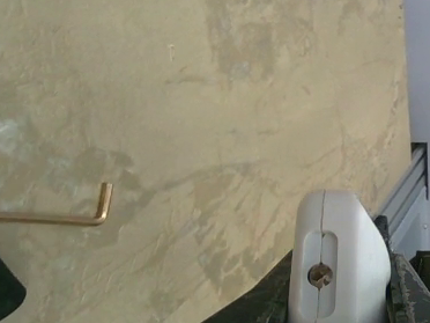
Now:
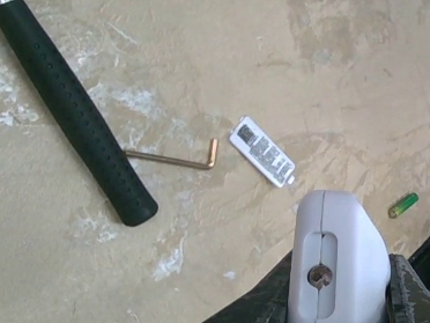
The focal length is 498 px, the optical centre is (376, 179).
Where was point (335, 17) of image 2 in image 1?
[258, 24]
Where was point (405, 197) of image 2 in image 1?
hidden
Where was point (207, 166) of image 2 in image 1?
[96, 219]
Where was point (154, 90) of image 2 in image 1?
[22, 119]
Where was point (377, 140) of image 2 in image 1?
[292, 168]
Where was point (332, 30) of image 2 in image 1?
[254, 39]
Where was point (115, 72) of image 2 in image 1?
out of view
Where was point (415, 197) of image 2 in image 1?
hidden
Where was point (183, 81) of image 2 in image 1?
[66, 104]
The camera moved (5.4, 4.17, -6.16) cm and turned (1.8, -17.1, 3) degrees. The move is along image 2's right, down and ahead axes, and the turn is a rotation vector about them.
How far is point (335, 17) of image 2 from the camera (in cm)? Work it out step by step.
Match in image 1: (258, 24)
Lens distortion: small
Without the rotation = (258, 24) rotated by (-1.8, 17.1, -3) degrees = (402, 47)
Shift in x = 402 - 335 = 67 px
Pixels from centre = 402 - 376 = 26 px
Depth = (focal length * move right - pixels from centre * move ahead) / shift = (498 * 5.4 - 26 * (-6.16)) / 67 = (2689.2 - (-160.16)) / 67 = 2849.36 / 67 = 42.5 cm
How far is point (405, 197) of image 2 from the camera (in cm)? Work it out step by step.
Match in image 1: hidden, so can't triangulate
Depth ≈ 51.5 cm
